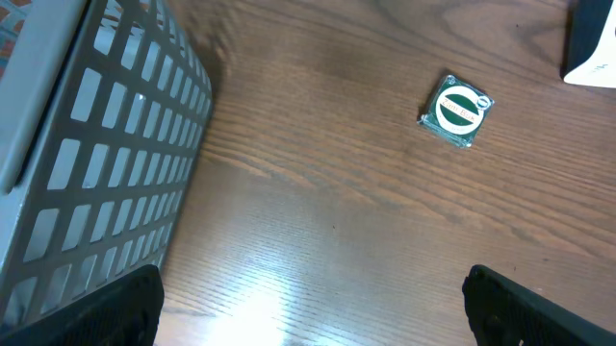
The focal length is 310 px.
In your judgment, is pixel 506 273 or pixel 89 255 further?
pixel 506 273

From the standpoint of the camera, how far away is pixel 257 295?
378 mm

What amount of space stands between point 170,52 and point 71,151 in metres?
0.11

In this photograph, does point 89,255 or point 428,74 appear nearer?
point 89,255

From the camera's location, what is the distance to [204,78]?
0.32m

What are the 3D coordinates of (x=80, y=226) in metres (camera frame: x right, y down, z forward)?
(-0.135, 0.031, 0.181)

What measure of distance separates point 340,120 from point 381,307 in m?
0.23

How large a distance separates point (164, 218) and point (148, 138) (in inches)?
4.40

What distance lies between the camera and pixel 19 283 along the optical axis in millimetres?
147

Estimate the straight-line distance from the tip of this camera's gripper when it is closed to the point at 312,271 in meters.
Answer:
0.29

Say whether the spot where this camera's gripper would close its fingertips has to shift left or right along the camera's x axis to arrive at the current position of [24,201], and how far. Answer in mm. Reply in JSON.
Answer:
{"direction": "left", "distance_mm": 124}

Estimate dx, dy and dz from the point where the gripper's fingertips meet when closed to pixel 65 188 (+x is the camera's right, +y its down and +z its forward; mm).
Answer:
(-126, -26, 65)

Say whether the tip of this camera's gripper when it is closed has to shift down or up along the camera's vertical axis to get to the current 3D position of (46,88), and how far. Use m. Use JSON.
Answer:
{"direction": "up", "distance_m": 0.070}

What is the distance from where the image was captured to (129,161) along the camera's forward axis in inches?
8.56

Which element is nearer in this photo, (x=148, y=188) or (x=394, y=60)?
(x=148, y=188)

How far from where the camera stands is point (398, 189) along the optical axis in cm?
37.9

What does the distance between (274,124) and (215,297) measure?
224 millimetres

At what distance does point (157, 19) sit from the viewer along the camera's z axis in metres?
0.21

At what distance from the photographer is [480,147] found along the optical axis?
1.245 ft

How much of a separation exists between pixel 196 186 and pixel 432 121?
0.29 metres

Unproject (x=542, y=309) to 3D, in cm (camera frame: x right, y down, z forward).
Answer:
(4.9, 2.9, 6.5)

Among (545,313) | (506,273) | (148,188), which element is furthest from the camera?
(506,273)

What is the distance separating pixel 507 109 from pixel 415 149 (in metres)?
0.12

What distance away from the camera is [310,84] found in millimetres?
387

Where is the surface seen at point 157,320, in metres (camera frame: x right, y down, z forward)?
(-0.048, 0.046, 0.098)

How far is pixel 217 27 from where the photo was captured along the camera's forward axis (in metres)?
0.39

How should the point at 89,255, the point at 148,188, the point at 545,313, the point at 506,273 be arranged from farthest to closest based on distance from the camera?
the point at 506,273, the point at 148,188, the point at 89,255, the point at 545,313
